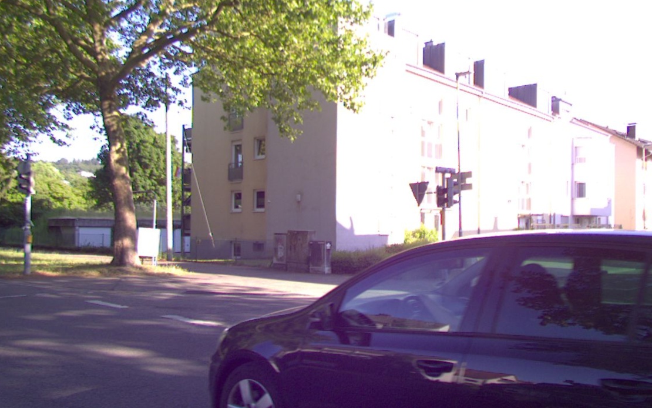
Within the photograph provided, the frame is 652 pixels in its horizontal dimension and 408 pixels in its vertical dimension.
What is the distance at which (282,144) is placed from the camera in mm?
28229

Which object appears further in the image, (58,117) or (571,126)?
(571,126)

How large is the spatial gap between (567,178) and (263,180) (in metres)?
27.2

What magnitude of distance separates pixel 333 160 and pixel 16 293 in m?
14.9

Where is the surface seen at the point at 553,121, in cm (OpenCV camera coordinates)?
(1776, -625, 4421)

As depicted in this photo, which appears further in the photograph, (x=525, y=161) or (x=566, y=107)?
(x=566, y=107)

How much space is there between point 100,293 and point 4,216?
1946 inches

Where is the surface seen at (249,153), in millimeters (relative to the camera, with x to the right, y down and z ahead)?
(-3988, -2610, 32046)

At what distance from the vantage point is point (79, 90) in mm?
24493

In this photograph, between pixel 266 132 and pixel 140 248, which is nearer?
pixel 140 248

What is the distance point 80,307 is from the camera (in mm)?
10547

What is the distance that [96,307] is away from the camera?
1057 cm

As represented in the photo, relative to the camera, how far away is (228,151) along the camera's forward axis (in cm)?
3347

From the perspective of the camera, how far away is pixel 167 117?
2727cm

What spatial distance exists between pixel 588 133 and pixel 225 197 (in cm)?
3292

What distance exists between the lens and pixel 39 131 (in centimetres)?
2952

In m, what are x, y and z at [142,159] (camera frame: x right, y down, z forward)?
(-21.12, -5.07, 71.07)

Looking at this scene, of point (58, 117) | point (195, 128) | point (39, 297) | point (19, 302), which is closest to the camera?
point (19, 302)

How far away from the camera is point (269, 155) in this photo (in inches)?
1137

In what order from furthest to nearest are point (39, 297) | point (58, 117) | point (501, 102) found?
point (501, 102), point (58, 117), point (39, 297)

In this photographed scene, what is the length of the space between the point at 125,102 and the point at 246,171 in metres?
8.29

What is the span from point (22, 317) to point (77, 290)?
4499 mm

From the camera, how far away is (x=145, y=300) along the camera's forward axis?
11478 mm
